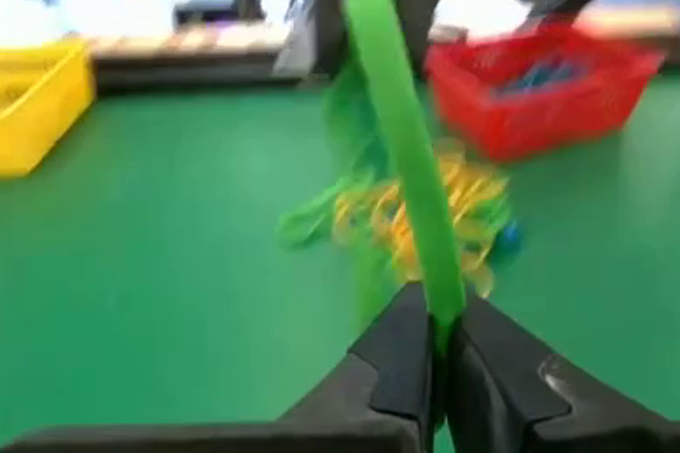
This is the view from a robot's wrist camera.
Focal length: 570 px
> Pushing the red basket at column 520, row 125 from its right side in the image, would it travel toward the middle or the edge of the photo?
the middle
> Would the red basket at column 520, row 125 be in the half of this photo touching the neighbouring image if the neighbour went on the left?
no
